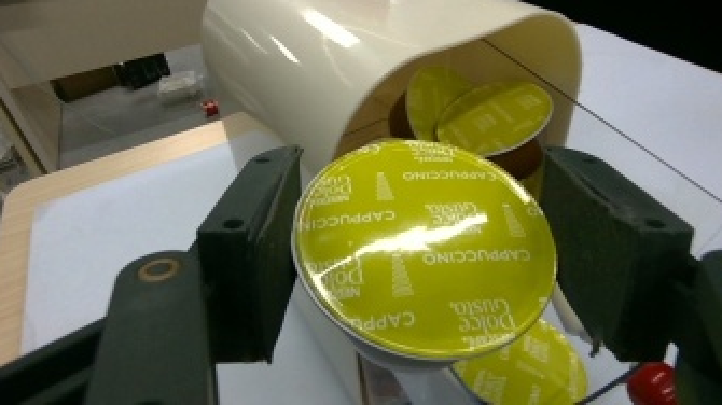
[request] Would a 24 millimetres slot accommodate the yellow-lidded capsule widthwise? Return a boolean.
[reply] False
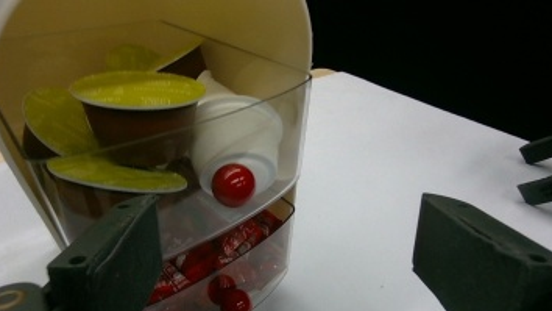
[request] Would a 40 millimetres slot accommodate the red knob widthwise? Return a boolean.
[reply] True
